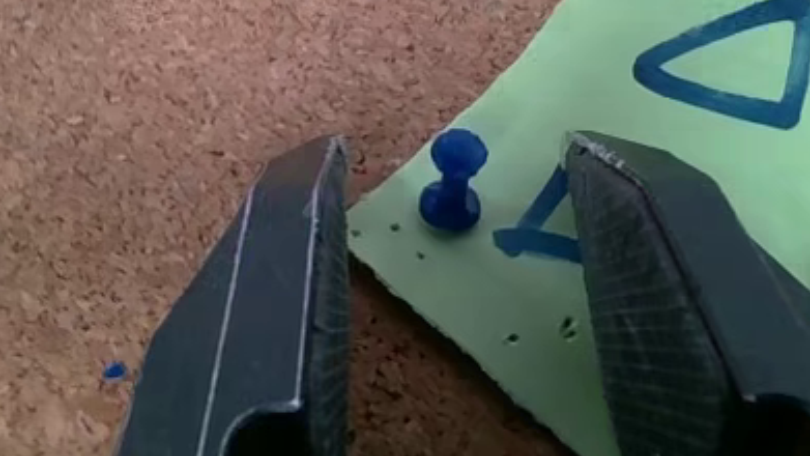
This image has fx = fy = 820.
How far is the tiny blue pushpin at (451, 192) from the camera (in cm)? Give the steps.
True size ≈ 1.3 cm
Edge pixels: (446, 231), (460, 128)
Size in pixels = √((460 - 446)² + (231 - 128)²) = 104 px
Distance = focal length × true size / size in pixels = 820 × 1.3 / 104 = 10.2 cm
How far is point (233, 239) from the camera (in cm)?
7.4
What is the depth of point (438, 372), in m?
0.092
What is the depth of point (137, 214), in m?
0.106
